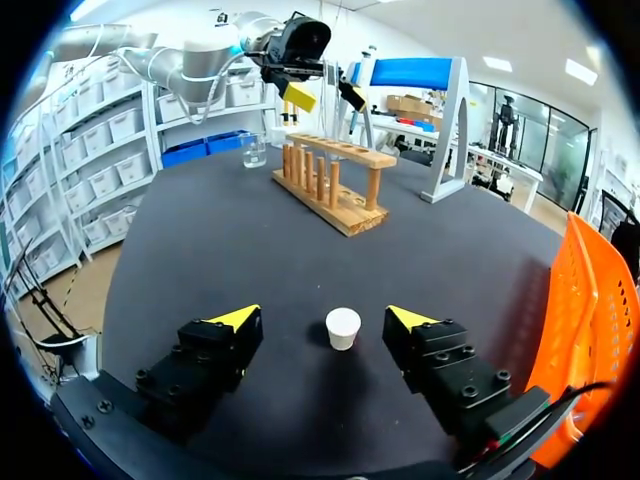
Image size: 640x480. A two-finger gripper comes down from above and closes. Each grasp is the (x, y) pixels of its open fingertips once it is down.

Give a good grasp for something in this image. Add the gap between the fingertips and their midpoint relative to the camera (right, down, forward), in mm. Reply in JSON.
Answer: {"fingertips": [[310, 332], [372, 338]], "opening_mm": 43, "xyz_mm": [12, 70, 132]}

